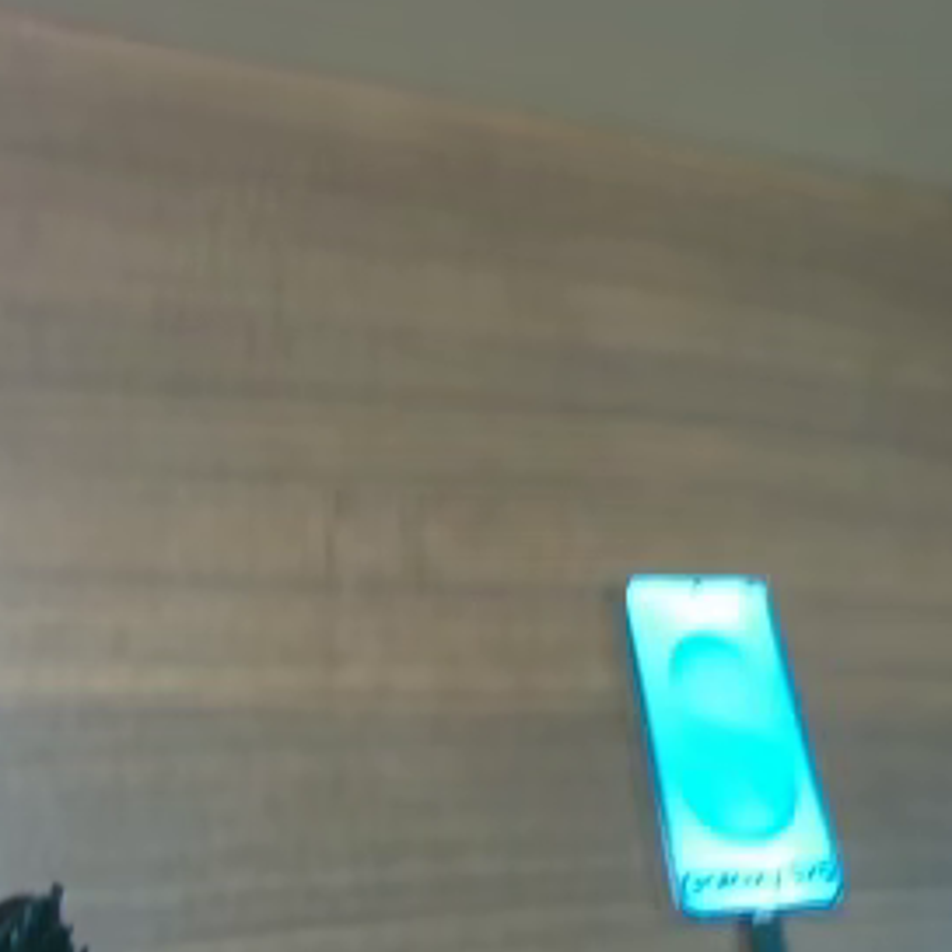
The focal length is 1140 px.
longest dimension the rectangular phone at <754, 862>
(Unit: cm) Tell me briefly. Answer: At full length, the rectangular phone at <754, 862> measures close to 14.3 cm.
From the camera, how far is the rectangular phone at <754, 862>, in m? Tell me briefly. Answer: The estimated depth of the rectangular phone at <754, 862> from the camera is 0.438 m.
